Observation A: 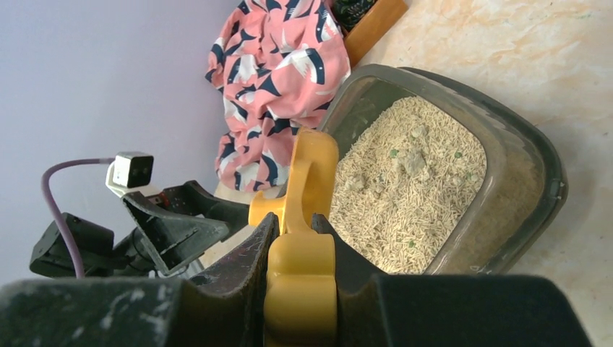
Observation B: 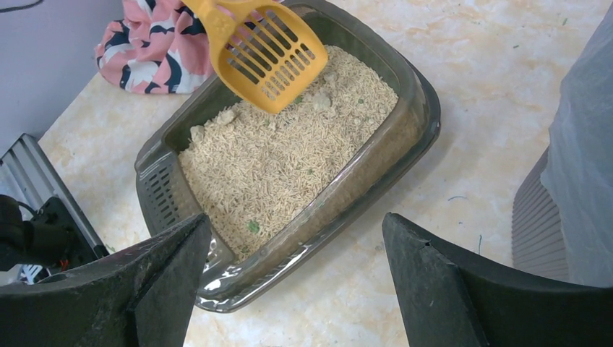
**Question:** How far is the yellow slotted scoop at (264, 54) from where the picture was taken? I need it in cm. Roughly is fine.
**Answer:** about 34 cm

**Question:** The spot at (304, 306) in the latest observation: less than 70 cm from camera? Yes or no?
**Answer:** yes

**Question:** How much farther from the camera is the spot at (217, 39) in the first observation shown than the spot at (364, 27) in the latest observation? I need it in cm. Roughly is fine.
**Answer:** 35 cm

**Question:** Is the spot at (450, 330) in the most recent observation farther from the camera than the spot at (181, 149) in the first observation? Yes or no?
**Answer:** no

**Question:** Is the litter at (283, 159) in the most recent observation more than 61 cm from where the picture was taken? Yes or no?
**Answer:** no

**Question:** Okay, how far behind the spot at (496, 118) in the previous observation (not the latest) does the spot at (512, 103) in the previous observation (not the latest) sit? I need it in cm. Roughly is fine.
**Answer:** about 7 cm

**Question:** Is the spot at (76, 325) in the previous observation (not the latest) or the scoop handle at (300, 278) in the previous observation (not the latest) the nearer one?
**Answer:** the spot at (76, 325) in the previous observation (not the latest)

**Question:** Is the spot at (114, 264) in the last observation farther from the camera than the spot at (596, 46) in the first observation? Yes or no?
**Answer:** no

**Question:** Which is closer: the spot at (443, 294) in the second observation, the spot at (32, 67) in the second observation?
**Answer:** the spot at (443, 294) in the second observation

